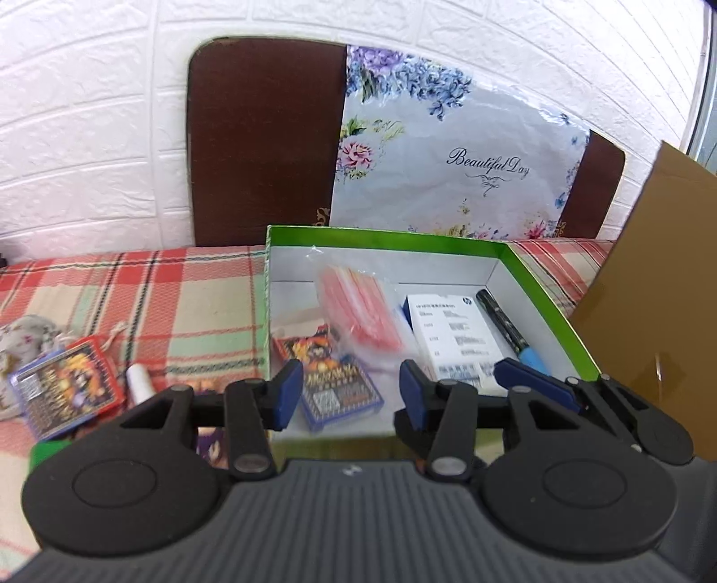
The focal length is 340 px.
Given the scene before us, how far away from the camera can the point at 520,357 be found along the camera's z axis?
0.973 feet

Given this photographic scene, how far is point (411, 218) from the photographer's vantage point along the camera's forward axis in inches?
17.29

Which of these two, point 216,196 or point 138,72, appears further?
point 216,196

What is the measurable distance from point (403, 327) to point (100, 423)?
0.26 meters

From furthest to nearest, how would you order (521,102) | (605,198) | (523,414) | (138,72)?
(605,198)
(521,102)
(138,72)
(523,414)

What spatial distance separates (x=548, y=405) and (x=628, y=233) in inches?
12.74

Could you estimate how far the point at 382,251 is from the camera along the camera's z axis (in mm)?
330

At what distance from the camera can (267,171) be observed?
34.1 cm

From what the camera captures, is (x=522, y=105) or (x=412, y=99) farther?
(x=522, y=105)

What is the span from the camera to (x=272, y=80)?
28.0 centimetres

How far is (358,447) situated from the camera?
16.4 cm

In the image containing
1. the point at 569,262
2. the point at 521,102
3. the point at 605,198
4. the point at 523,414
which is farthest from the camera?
the point at 605,198

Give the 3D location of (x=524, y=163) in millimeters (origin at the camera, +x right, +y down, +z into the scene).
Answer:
(267, -190, 434)

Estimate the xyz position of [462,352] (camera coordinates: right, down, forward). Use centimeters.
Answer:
(9.2, 5.2, 25.8)

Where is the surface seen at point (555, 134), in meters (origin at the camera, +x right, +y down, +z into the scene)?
(0.329, -0.244, 0.415)

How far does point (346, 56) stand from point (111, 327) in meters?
0.35

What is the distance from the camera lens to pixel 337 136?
1.105 feet

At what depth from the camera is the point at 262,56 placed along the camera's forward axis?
26.2 centimetres

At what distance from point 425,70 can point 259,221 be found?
0.859ft

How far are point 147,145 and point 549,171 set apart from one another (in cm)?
57.8

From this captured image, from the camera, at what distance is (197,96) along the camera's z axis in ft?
0.88

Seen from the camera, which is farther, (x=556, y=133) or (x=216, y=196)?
(x=556, y=133)

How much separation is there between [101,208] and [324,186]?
273mm
